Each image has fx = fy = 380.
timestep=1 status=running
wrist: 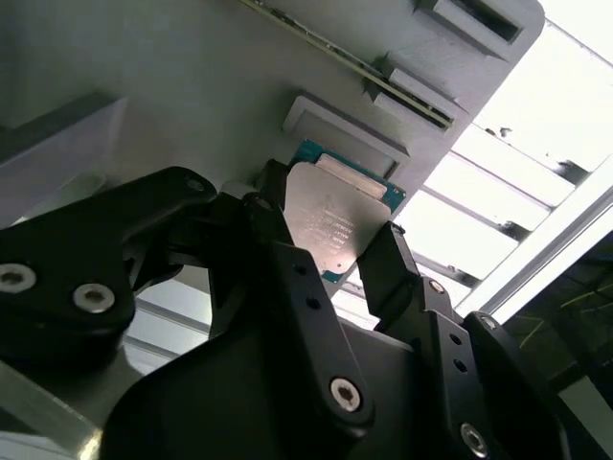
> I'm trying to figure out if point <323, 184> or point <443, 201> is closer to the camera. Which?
Point <323, 184>.
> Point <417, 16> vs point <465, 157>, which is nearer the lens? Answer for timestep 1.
Point <417, 16>.
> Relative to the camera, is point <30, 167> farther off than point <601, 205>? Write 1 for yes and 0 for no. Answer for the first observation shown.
0
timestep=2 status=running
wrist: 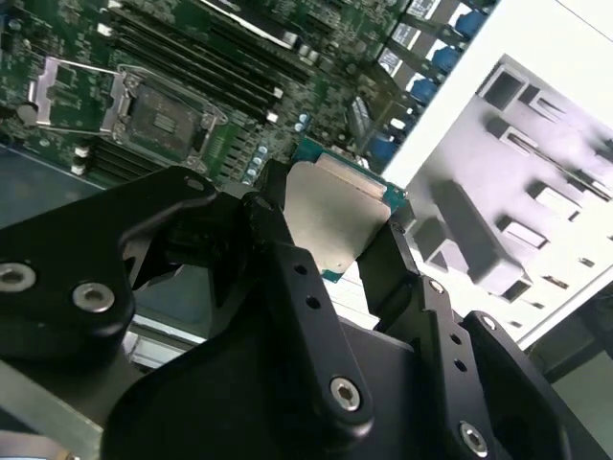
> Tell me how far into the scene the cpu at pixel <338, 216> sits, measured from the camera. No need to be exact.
6 in.
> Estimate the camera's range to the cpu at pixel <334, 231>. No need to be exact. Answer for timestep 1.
6 in.
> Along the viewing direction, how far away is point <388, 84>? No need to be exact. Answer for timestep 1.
6 in.
